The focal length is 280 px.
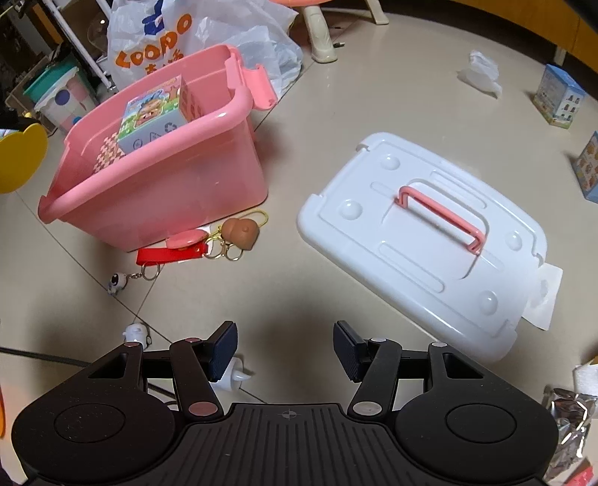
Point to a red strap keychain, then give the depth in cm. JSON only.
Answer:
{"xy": [172, 254], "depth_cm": 33.9}

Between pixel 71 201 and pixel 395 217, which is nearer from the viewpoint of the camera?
pixel 71 201

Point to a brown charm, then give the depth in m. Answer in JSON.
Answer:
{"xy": [239, 233], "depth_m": 0.308}

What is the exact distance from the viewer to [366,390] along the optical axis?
0.064 metres

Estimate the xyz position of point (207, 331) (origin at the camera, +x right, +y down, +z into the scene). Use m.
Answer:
(-0.087, 0.078, 0.297)

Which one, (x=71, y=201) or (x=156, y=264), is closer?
(x=71, y=201)

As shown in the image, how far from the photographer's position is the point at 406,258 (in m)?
0.263

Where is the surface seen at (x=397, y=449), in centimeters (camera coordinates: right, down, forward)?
(2.2, 3.7, 4.2)

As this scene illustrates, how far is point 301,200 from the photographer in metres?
0.337

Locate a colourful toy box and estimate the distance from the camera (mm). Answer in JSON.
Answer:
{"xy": [155, 112], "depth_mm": 245}

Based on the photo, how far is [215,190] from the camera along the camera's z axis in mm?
291

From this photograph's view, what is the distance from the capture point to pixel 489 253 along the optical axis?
0.241 m

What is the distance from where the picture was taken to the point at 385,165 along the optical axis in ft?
1.020

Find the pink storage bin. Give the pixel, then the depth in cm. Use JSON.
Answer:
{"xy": [157, 175], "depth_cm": 24.1}

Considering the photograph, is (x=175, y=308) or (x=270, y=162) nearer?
(x=175, y=308)

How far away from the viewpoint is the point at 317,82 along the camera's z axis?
0.435 m

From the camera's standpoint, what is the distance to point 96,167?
29.6 cm

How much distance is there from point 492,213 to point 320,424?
1.054 feet

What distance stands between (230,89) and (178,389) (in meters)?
0.252

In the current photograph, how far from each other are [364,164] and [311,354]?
0.229m

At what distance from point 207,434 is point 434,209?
10.61 inches

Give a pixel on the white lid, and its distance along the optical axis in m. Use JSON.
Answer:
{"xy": [422, 239], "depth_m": 0.268}
